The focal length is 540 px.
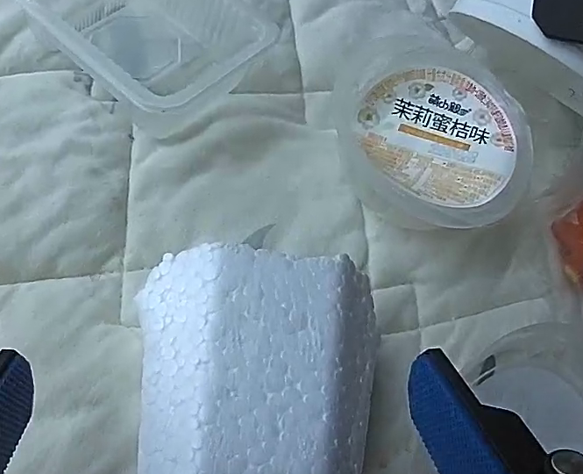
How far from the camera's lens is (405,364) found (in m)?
0.164

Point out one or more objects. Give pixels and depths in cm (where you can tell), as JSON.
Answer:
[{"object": "white foam block", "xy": [258, 378], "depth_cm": 12.4}, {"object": "clear plastic tray", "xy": [138, 36]}]

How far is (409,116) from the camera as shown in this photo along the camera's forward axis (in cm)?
18.0

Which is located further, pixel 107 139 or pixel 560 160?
pixel 560 160

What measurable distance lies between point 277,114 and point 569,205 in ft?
0.397

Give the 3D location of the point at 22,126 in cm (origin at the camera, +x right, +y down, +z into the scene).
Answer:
(-8.9, -3.6, 16.1)

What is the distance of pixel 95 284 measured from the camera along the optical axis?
14.8 cm

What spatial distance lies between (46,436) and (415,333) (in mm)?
115

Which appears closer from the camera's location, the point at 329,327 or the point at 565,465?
the point at 565,465

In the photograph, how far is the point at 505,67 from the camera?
0.179 m

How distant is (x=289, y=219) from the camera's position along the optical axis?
17.3 centimetres

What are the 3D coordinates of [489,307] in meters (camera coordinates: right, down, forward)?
(0.070, 0.025, 0.180)

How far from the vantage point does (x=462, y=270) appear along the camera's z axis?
18.3cm

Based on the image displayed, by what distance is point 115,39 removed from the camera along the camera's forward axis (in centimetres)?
18.5

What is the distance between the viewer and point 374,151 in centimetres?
17.5

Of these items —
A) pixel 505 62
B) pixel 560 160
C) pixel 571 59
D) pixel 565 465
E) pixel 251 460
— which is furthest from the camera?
pixel 560 160

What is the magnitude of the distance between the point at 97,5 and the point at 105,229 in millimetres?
98

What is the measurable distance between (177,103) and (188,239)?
1.71 inches
